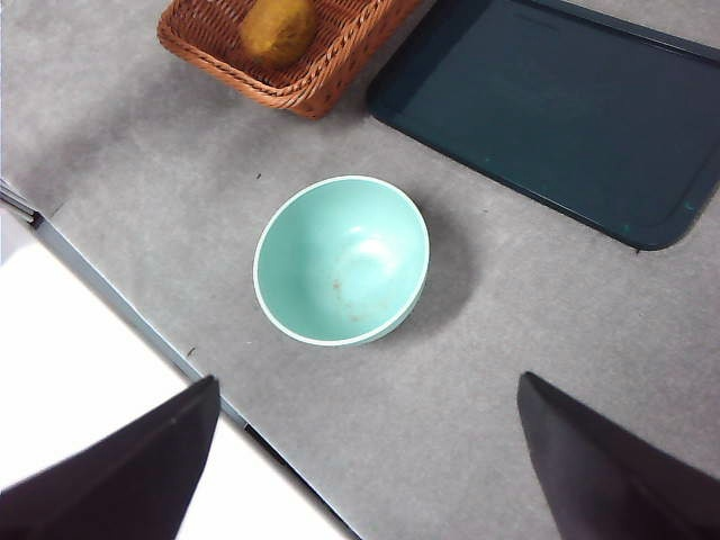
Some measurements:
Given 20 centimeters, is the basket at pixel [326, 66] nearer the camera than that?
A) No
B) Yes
A
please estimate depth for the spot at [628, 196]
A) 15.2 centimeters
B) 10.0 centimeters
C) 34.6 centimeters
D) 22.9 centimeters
C
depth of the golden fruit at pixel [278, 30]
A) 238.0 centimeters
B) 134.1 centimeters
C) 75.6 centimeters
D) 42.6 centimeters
D
